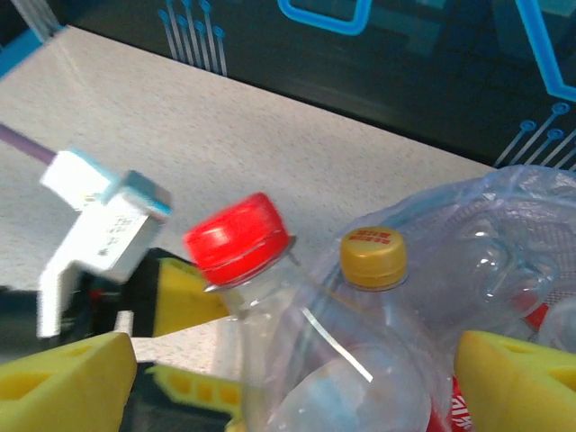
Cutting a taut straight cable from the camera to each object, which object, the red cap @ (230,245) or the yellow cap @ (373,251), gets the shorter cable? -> the red cap
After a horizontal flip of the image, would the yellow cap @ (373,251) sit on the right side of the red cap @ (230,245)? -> no
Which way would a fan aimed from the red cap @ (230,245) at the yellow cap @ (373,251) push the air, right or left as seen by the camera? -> right
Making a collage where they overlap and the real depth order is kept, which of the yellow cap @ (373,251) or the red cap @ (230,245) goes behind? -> the yellow cap
